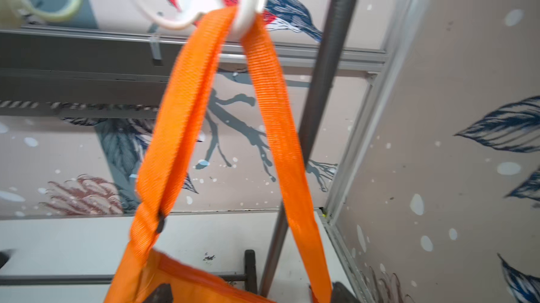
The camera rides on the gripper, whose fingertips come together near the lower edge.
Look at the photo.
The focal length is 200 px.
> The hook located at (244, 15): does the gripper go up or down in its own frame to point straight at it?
Up.
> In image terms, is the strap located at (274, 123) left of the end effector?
no
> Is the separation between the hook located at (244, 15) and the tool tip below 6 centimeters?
no
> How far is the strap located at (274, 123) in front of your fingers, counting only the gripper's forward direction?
Roughly 8.0 centimeters.
